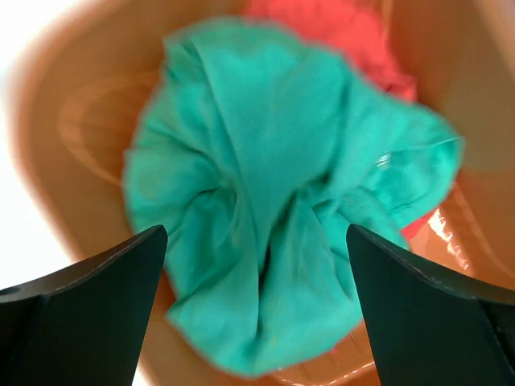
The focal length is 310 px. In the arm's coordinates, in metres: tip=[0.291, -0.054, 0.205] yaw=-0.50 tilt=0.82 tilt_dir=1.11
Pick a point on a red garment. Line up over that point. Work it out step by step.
Red garment: pixel (338, 24)
Spot straight below the gripper: (260, 218)
Error right in the image ≈ 0.062 m
Error up in the image ≈ 0.150 m
Image right, in the arm's axes = (cos(yaw), sin(yaw)) = (cos(-0.50), sin(-0.50)) = (0.878, -0.479)
Image up, in the arm's axes = (-sin(yaw), cos(yaw)) = (0.479, 0.878)
Move = error right × image right + error up × image up = 0.062 × (0.878, -0.479) + 0.150 × (0.479, 0.878) = (0.126, 0.102) m
Target = tip + move = (0.291, -0.054) + (0.126, 0.102) = (0.417, 0.048) m
Length of the move = √(0.126² + 0.102²) = 0.162 m
Already lined up (within 0.02 m)? 0.162 ≥ 0.02, so no
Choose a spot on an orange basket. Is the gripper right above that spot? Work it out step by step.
Orange basket: pixel (89, 121)
Spot straight below the gripper: (260, 218)
Error right in the image ≈ -0.126 m
Error up in the image ≈ 0.069 m
Image right, in the arm's axes = (cos(yaw), sin(yaw)) = (cos(-0.50), sin(-0.50)) = (0.878, -0.479)
Image up, in the arm's axes = (-sin(yaw), cos(yaw)) = (0.479, 0.878)
Move = error right × image right + error up × image up = -0.126 × (0.878, -0.479) + 0.069 × (0.479, 0.878) = (-0.078, 0.121) m
Target = tip + move = (0.291, -0.054) + (-0.078, 0.121) = (0.213, 0.067) m
Length of the move = √((-0.078)² + 0.121²) = 0.144 m
Lined up (within 0.02 m)? 0.144 ≥ 0.02, so no
